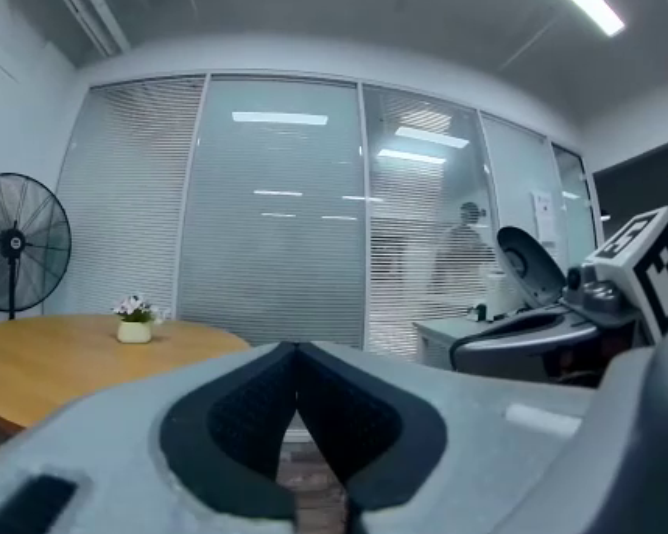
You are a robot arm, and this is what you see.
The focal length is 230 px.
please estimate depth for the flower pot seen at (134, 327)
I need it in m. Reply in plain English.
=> The range from the camera to the flower pot seen at (134, 327) is 0.654 meters.
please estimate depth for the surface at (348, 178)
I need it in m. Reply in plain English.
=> The range from the camera to the surface at (348, 178) is 1.387 meters.
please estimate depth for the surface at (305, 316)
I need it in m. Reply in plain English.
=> The range from the camera to the surface at (305, 316) is 1.322 meters.
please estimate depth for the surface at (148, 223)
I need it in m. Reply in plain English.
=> The range from the camera to the surface at (148, 223) is 1.100 meters.
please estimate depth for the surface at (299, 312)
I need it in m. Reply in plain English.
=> The range from the camera to the surface at (299, 312) is 1.313 meters.
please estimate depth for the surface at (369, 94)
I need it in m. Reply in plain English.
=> The range from the camera to the surface at (369, 94) is 1.445 meters.
